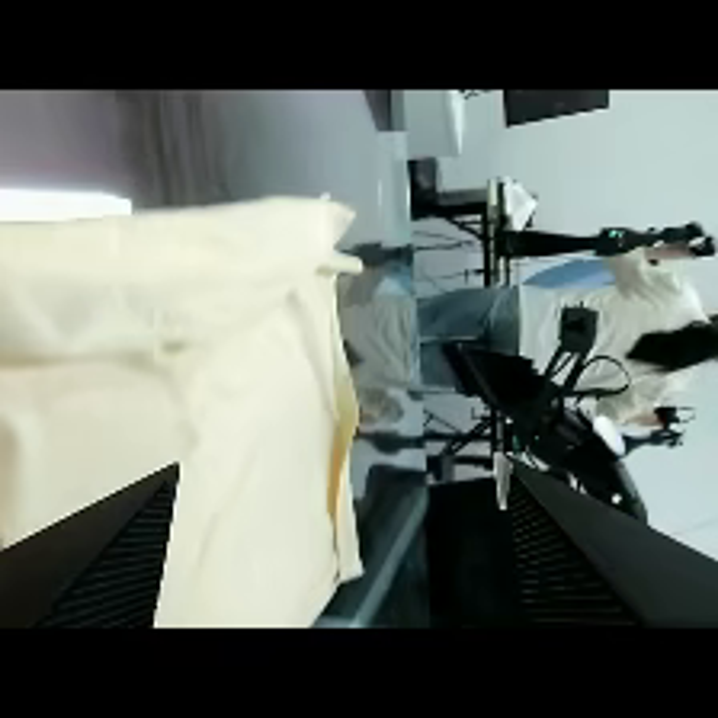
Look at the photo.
Which sits closer to the camera, the spot at (389, 485) or the spot at (27, 427), in this frame? Answer: The spot at (27, 427)
Given the spot at (187, 299) and the spot at (357, 238), return the one farther from the camera. Answer: The spot at (357, 238)
Could you check if the spot at (177, 174) is closer to the camera than 90 centimetres? Answer: Yes
What distance is the spot at (30, 447) from the camera at? Write numbers in words. Answer: Thirty-five centimetres
Can you measure the spot at (225, 258) to the spot at (389, 485)? Write numbers in words. Answer: Sixty-one centimetres
How far is the spot at (225, 258) from me, looking through this camera? Write numbers in words. Answer: Fifty-five centimetres
